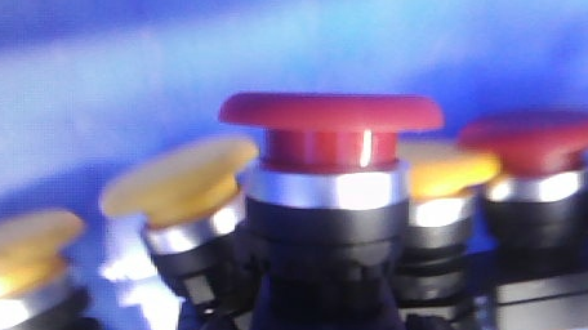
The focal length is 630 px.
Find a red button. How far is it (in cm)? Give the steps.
Pixel: (320, 133)
Endpoints: (330, 171), (331, 94)
Span in pixels = sqrt((331 - 330)^2 + (171 - 94)^2) = 77 px
Real span: about 1.3 cm
Depth = focal length * real span / span in pixels = 630 * 1.3 / 77 = 10.6 cm
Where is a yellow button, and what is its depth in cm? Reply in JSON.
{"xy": [186, 182], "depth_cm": 15.3}
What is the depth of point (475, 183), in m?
0.16
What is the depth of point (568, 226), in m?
0.17
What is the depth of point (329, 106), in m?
0.10
